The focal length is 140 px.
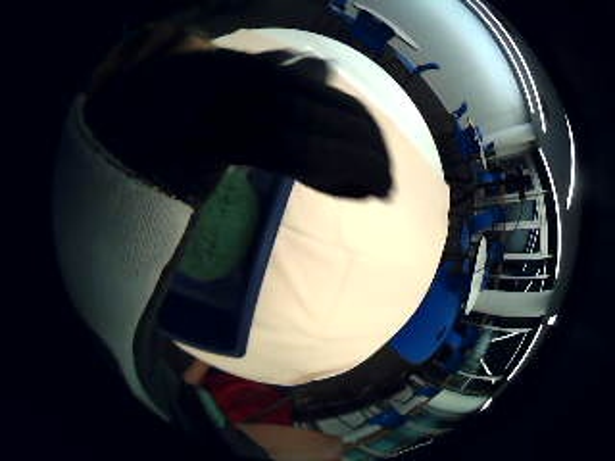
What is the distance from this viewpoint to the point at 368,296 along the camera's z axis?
32.2 centimetres

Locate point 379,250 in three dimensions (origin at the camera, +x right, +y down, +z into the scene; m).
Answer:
(0.163, 0.070, 0.328)

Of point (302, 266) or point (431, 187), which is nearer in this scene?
point (302, 266)

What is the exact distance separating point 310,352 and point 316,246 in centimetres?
26.8

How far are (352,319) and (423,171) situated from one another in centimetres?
51.4

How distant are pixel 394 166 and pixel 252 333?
0.519 m

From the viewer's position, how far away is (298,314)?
261 millimetres

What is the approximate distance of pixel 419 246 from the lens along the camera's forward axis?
407 millimetres

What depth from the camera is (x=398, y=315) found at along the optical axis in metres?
0.383

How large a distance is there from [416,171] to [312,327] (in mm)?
525

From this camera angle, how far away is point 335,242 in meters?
0.282

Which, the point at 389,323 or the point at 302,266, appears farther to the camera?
the point at 389,323

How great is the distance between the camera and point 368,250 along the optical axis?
31.4 cm

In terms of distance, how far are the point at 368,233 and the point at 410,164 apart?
275mm

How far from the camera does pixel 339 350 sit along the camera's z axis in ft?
0.965

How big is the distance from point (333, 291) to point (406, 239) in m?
0.262

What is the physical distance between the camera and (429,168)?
1.398 feet

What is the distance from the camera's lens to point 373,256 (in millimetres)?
322

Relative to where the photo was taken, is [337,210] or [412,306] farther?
[412,306]

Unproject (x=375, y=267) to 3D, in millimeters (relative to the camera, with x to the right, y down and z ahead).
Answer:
(155, 112, 327)

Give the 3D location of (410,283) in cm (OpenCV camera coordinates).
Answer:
(32.3, 20.3, 39.7)
